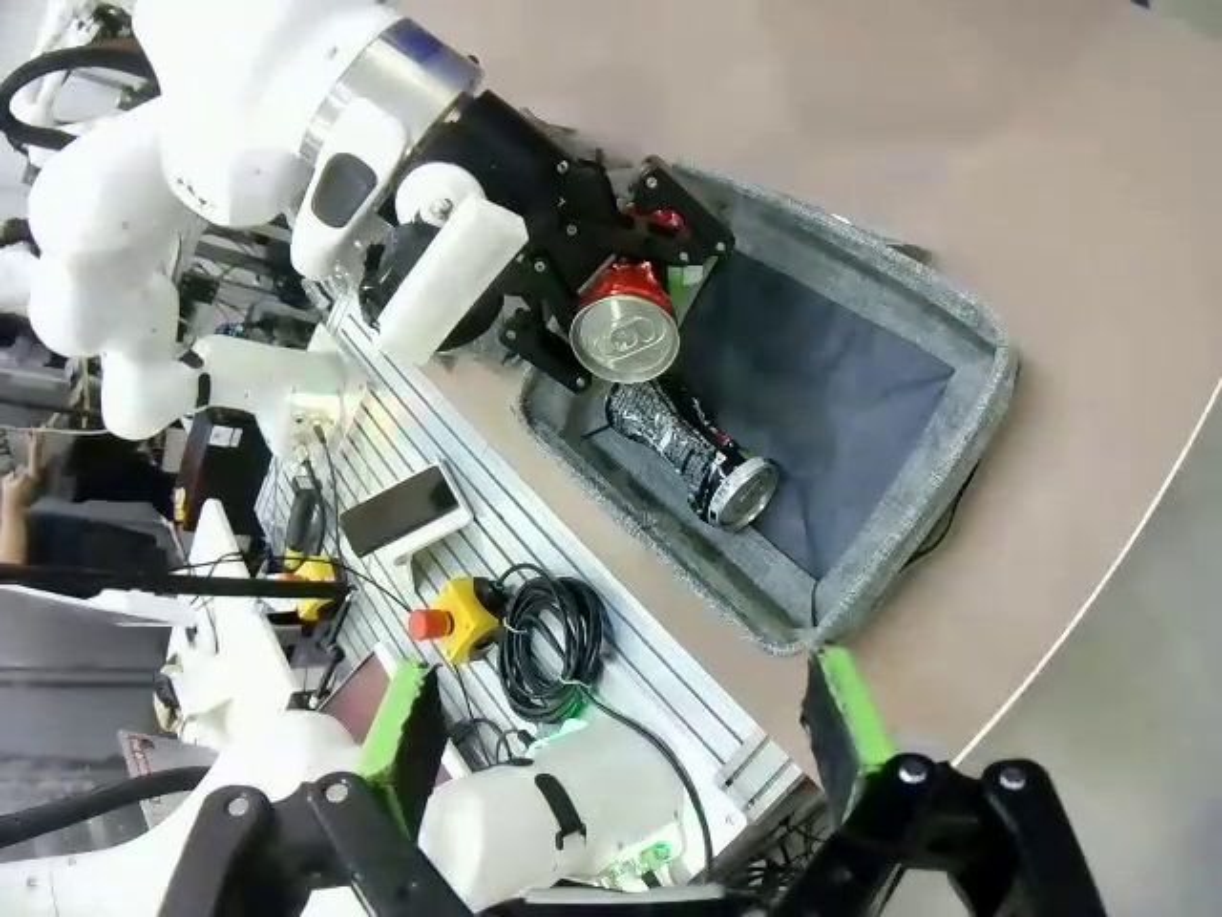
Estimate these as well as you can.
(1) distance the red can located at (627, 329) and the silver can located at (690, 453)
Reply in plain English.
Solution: Taking depth into account, the red can located at (627, 329) and the silver can located at (690, 453) are 14.3 cm apart.
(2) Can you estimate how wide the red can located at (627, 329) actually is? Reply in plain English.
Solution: The real-world width of the red can located at (627, 329) is close to 5.0 cm.
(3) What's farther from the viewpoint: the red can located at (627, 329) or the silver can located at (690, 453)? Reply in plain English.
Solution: Depth comparison of the red can located at (627, 329) and the silver can located at (690, 453): the farther is the silver can.
